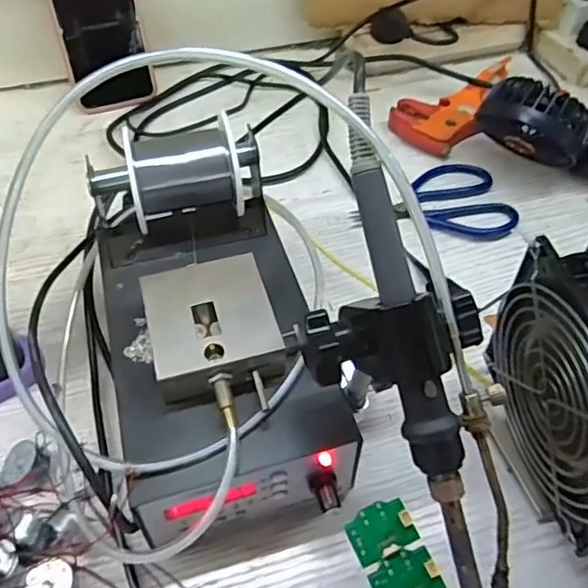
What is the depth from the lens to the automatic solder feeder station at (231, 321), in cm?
33.8
